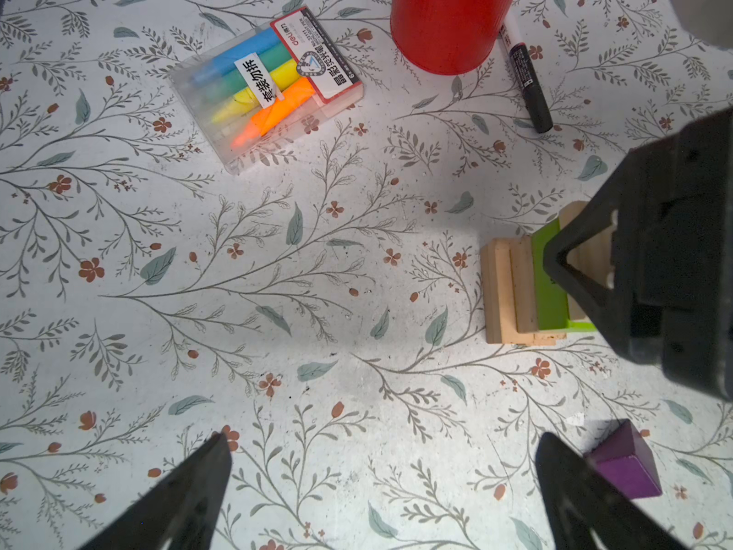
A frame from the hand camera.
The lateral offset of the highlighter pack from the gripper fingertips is 88mm to the left.
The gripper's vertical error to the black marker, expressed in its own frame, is 117mm up.
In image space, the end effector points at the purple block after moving down.
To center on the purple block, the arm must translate right.
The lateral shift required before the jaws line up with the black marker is 137mm to the right.
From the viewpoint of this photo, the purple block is 218mm away.
